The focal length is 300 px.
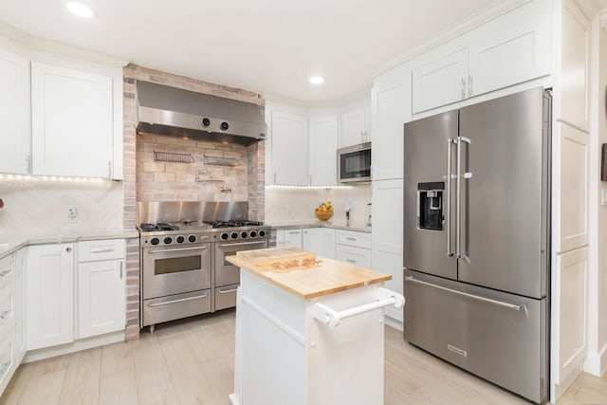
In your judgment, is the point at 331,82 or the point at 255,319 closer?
the point at 255,319

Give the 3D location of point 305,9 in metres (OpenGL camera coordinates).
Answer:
(0.02, 1.42, -2.23)

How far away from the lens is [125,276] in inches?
110

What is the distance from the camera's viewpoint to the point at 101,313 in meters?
2.67

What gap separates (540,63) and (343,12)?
4.47 ft

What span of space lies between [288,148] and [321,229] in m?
1.20

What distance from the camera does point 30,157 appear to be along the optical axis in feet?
8.56

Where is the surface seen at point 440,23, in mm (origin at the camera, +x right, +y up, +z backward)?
(1078, 1410, -2387)

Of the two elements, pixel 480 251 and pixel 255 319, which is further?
pixel 480 251

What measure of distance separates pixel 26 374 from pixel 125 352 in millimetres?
641

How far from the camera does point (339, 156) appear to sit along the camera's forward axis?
4.18 m

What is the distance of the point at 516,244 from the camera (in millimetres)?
1936

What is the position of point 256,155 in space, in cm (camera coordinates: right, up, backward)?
(-61, 62, -396)

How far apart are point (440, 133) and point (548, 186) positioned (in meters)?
0.79

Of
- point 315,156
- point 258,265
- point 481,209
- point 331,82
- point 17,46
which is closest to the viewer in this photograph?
point 258,265

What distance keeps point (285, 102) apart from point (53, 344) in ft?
11.6

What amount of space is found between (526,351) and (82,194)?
3.89 meters

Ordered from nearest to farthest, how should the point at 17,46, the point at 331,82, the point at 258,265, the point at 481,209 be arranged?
the point at 258,265
the point at 481,209
the point at 17,46
the point at 331,82

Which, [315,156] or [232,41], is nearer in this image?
[232,41]

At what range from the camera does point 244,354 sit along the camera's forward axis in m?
1.81

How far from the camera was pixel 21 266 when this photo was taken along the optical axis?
7.52 ft

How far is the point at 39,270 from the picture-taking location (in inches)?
94.7

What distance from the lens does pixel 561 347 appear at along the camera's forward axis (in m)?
1.92
